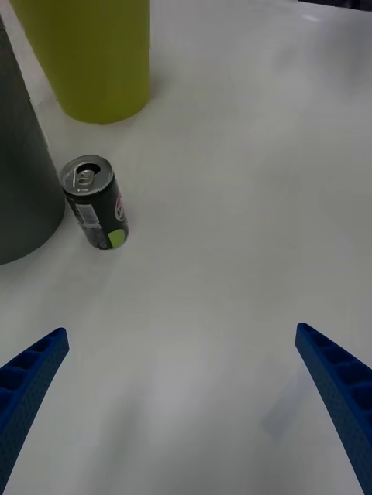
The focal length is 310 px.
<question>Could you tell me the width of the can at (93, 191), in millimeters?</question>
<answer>My estimate is 50 millimeters.</answer>
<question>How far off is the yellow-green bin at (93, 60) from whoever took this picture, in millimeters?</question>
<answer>It's roughly 398 millimeters from the lens.</answer>
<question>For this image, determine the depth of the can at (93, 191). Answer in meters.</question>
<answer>It's 0.285 meters away.</answer>
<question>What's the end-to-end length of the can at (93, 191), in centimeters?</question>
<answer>About 10.9 centimeters.</answer>
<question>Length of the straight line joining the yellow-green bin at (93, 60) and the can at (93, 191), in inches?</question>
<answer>Close to 9.0 inches.</answer>
